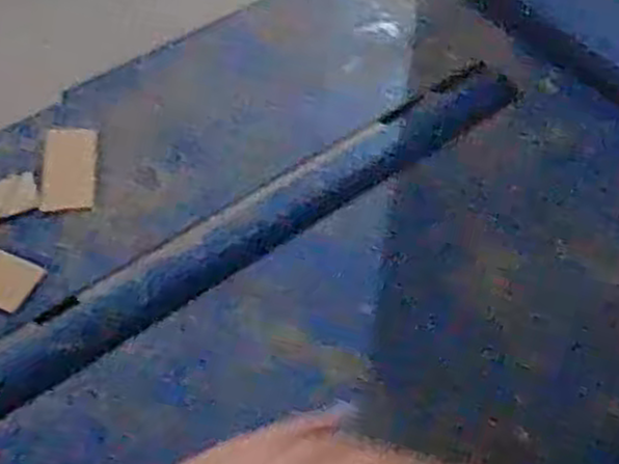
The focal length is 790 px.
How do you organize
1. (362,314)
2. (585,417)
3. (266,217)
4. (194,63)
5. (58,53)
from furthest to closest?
(58,53)
(194,63)
(266,217)
(362,314)
(585,417)

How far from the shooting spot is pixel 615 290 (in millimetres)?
519

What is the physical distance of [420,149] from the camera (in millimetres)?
602

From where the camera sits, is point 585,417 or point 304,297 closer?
point 585,417

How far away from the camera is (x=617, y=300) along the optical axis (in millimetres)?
513

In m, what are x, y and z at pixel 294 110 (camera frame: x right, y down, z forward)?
(-0.012, -0.098, 0.643)

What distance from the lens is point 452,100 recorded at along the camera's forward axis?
2.052 feet

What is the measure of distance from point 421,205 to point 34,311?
272 millimetres

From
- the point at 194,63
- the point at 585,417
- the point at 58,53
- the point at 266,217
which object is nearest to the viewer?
the point at 585,417

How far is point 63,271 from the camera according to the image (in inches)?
21.63

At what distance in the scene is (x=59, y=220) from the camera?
0.570m

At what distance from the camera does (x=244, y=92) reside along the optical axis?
0.647m

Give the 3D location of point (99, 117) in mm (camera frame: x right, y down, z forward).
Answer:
(-161, -88, 617)

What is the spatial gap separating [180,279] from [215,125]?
152 mm

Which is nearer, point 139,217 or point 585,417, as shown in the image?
point 585,417

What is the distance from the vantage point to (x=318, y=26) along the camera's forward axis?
0.695 metres

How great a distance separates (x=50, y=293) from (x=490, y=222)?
30.4cm

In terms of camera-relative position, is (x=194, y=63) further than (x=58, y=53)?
No

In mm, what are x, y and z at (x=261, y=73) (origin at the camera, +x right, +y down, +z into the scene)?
(-40, -132, 658)

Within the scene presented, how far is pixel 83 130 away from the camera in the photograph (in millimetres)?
605

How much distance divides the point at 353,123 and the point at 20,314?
0.941 ft

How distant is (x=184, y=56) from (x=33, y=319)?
251 mm

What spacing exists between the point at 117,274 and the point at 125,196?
0.068 metres
